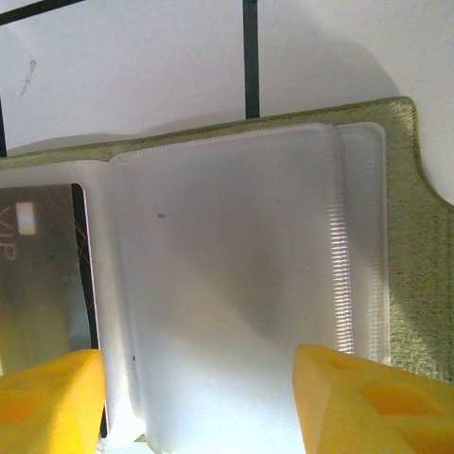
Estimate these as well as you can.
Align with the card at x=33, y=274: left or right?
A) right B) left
B

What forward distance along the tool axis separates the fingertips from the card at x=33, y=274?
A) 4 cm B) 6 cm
A

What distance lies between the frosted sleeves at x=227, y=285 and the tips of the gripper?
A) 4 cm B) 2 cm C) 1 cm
B

